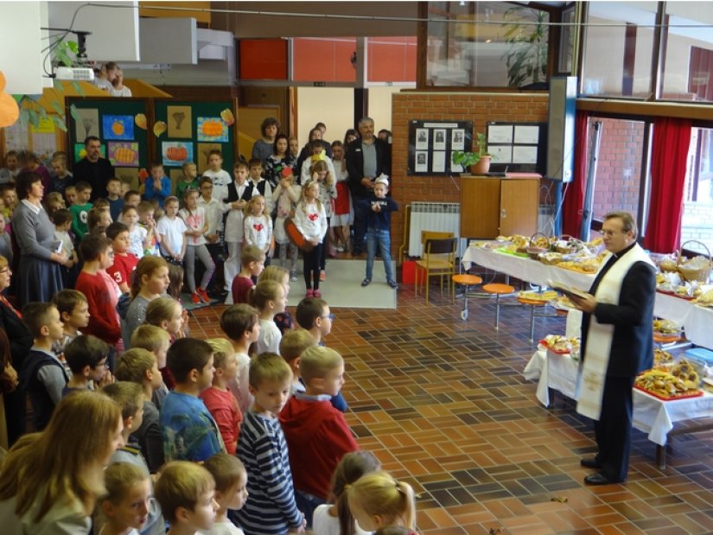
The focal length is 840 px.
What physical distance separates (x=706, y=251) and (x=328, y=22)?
27.7 feet

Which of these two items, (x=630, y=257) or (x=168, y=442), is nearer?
(x=168, y=442)

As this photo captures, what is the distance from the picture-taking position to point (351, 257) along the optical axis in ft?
37.2

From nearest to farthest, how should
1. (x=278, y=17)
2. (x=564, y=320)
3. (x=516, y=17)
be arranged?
(x=564, y=320) < (x=516, y=17) < (x=278, y=17)

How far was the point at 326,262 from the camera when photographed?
36.7ft

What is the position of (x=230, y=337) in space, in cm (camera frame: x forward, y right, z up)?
(456, -69, -38)

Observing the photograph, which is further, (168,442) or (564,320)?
(564,320)

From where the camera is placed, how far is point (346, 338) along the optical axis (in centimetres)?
867

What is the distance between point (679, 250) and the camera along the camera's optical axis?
29.6ft

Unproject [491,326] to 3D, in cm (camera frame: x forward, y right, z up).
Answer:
(918, 148, -64)

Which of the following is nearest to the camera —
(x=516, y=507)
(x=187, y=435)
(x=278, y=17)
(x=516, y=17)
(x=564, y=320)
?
(x=187, y=435)

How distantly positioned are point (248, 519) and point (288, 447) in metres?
0.35

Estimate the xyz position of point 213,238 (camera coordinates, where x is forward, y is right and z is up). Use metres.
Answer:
(9.88, -1.68, 0.35)

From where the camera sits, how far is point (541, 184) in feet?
38.6

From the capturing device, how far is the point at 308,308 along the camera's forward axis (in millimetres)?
4785

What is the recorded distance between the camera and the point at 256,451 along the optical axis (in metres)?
3.44

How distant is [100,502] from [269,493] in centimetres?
86

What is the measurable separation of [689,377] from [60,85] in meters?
6.32

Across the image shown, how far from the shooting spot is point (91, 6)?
27.4 feet

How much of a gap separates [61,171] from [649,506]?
7.61 meters

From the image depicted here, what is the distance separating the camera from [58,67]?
715 centimetres

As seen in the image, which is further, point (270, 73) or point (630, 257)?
point (270, 73)

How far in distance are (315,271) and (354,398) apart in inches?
124
